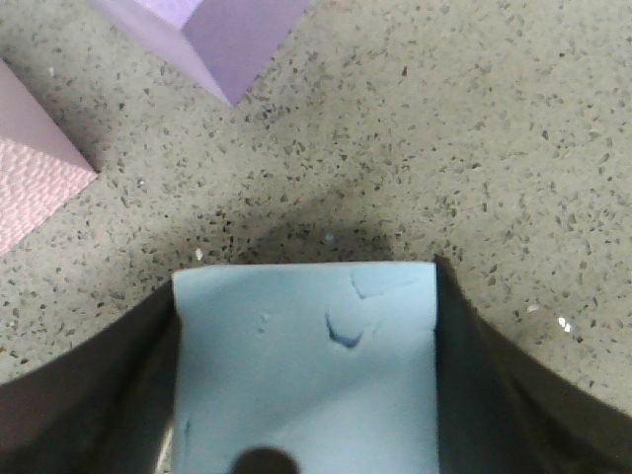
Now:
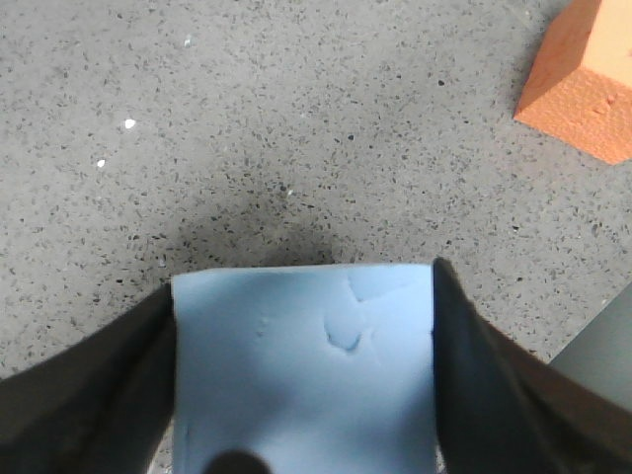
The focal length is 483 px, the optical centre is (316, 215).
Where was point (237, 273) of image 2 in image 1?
moved
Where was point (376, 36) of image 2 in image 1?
out of view
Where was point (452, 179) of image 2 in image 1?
out of view
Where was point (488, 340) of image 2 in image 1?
on the gripper
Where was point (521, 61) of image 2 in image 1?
out of view
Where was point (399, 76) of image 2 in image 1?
out of view
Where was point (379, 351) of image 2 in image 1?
moved
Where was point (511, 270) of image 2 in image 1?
out of view
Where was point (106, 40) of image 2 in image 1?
[519, 171]
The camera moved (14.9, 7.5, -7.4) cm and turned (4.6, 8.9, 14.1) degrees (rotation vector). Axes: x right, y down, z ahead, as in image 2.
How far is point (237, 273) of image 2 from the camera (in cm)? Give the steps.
Match in image 1: it moved, so can't triangulate
Depth ≈ 10.2 cm
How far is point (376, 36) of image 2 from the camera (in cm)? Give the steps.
Match in image 1: out of view, so can't triangulate
Depth ≈ 26.6 cm
